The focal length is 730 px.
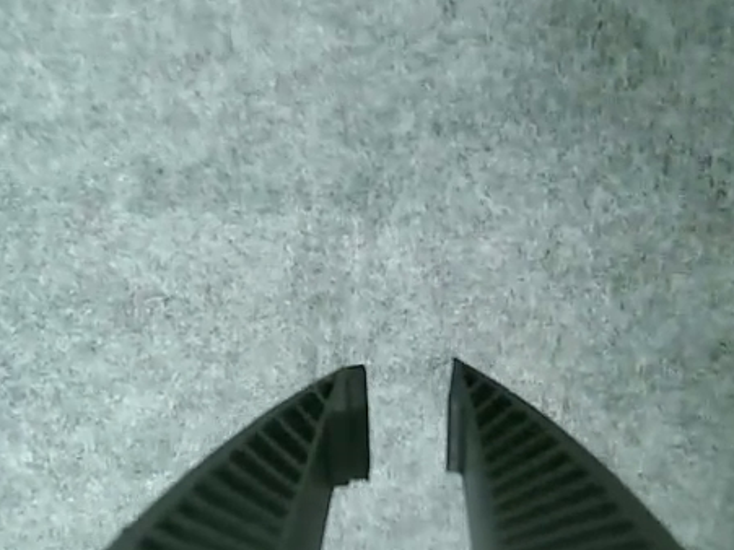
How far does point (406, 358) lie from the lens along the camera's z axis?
9.85 inches

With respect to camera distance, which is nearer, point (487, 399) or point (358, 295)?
point (487, 399)

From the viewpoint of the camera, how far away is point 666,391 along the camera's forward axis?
241 mm

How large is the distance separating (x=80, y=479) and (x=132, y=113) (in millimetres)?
132

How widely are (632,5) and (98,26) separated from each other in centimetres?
17.3

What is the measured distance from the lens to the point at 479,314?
0.245 metres

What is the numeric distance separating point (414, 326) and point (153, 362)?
92mm

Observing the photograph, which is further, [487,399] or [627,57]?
[627,57]

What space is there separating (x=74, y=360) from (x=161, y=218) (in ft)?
0.201

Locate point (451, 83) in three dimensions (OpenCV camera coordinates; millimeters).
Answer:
(27, -62, 235)

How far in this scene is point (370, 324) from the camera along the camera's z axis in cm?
25.0

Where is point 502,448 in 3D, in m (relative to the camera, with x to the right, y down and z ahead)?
(0.020, 0.026, 0.110)

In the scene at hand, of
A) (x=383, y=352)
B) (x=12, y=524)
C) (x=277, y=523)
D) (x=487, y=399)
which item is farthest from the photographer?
(x=12, y=524)

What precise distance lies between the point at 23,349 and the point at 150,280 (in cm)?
5.4

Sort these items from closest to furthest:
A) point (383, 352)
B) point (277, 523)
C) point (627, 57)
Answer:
point (277, 523) < point (627, 57) < point (383, 352)

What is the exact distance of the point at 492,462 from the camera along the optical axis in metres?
0.106

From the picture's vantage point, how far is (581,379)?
244mm

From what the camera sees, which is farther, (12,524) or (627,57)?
(12,524)

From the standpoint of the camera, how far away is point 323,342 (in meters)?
0.253

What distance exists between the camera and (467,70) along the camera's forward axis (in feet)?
0.767

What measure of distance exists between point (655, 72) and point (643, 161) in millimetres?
28

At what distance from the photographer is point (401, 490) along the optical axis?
0.258m

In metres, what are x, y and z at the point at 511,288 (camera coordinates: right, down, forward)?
(0.048, 0.005, 0.242)
